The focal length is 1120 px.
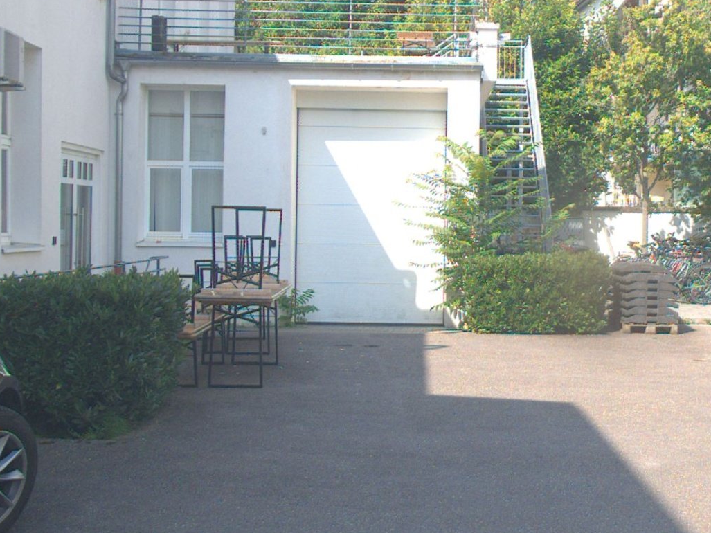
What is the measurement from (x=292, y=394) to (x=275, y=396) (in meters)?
0.17

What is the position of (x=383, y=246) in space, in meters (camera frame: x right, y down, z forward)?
(0.46, -0.31, 18.38)

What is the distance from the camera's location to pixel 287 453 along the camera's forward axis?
24.0 ft

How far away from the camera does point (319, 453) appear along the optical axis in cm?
726

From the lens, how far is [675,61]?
23.5 m

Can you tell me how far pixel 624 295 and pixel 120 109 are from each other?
822 cm

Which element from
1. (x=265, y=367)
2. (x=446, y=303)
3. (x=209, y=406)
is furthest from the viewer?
(x=446, y=303)

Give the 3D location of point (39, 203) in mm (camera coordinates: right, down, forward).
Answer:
(-4001, -772, 14693)

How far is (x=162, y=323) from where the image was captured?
8001mm

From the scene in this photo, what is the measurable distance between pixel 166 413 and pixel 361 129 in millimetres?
10189

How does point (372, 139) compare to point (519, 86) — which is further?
point (519, 86)

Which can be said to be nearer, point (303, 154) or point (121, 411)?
point (121, 411)

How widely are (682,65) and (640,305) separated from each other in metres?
9.64

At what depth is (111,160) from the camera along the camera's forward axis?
58.4 ft

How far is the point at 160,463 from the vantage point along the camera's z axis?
703cm

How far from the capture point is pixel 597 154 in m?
28.2

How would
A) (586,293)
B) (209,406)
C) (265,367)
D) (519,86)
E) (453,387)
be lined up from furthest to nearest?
1. (519,86)
2. (586,293)
3. (265,367)
4. (453,387)
5. (209,406)

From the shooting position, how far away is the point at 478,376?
1108cm

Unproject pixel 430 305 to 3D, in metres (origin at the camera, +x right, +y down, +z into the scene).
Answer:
(1.24, 0.62, 18.38)

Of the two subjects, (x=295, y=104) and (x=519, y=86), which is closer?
(x=295, y=104)

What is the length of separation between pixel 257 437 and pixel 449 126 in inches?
420

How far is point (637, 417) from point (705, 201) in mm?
18604

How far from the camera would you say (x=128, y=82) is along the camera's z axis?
17.7 metres
